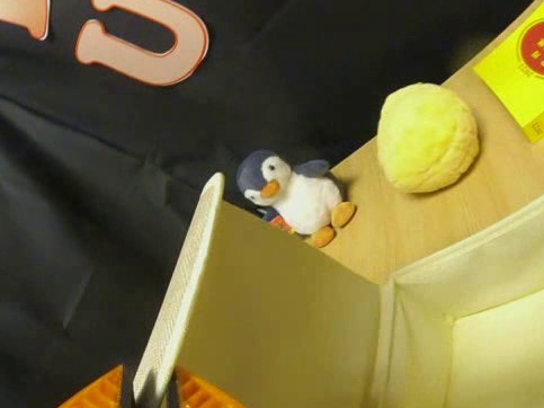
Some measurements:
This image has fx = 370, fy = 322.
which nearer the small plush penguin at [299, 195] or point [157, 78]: The small plush penguin at [299, 195]
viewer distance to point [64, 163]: 964 millimeters
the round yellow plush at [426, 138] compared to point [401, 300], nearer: Point [401, 300]
